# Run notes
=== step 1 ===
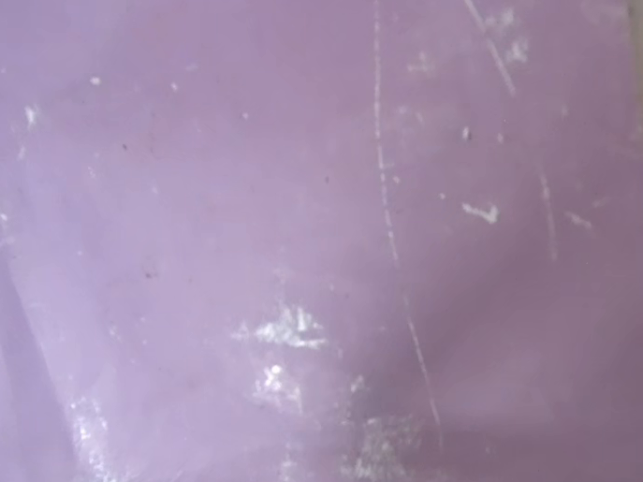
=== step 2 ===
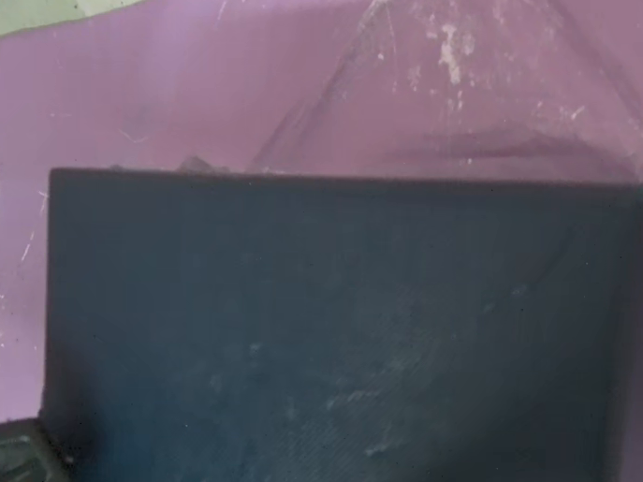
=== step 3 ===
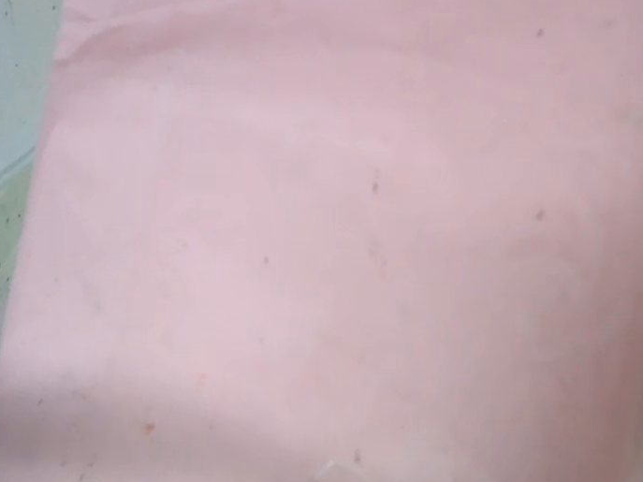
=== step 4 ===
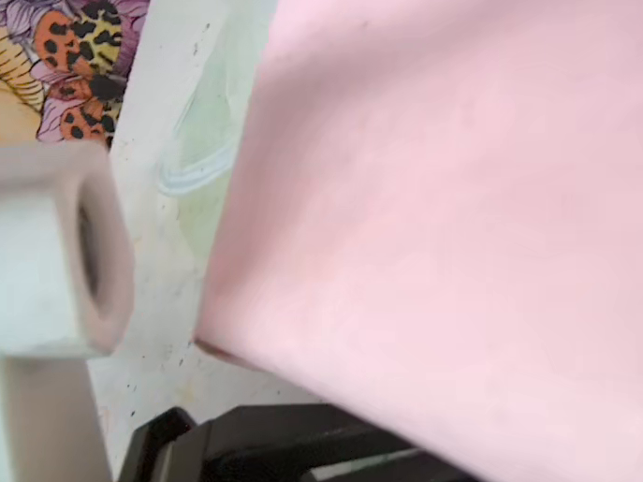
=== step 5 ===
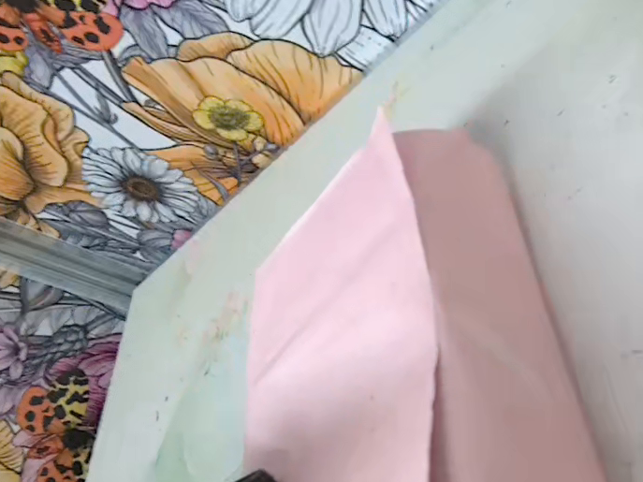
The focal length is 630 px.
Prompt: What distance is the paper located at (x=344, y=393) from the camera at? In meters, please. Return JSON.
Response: {"result_m": 0.247}

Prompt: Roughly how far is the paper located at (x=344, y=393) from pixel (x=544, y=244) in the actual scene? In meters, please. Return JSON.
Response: {"result_m": 0.120}

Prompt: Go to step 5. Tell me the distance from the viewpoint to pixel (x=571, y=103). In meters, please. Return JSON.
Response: {"result_m": 0.312}

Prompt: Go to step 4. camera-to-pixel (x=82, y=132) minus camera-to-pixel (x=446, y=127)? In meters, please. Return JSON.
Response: {"result_m": 0.629}

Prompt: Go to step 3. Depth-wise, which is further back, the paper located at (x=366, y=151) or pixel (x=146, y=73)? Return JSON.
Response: {"result": "pixel (x=146, y=73)"}

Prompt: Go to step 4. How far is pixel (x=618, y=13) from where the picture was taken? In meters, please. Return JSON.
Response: {"result_m": 0.068}

